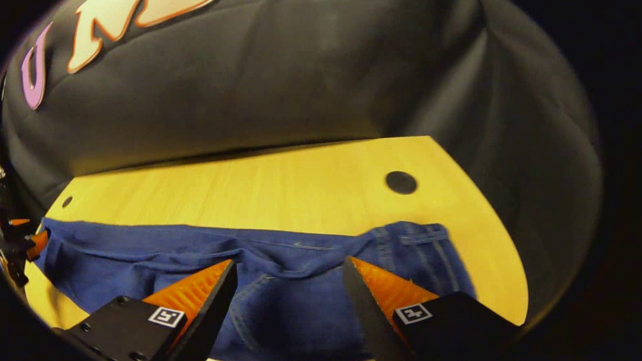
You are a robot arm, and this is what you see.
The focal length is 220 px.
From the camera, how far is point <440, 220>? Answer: 26.3 cm
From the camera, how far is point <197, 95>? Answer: 29.0 cm
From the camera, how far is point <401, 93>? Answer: 36.2 cm
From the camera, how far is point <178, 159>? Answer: 39.6 cm
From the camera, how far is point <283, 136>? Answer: 38.6 cm
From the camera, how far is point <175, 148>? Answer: 35.5 cm
